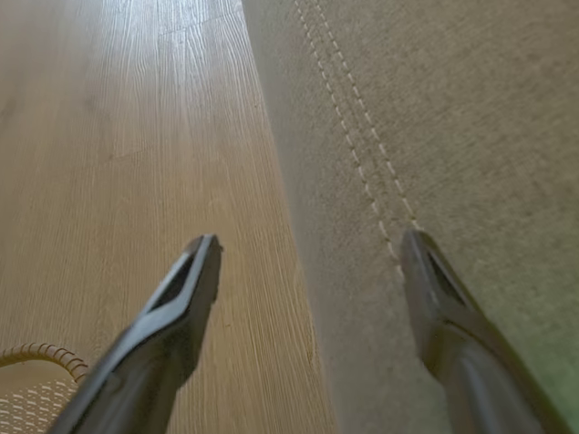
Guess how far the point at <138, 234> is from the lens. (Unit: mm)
Approximately 570 mm
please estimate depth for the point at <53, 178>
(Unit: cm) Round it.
Approximately 67 cm
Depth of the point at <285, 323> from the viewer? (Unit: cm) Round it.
Approximately 46 cm
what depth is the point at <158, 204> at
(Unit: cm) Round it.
Approximately 59 cm
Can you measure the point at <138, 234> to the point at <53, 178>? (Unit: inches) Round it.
Approximately 8 in
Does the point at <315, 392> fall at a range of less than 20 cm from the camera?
No
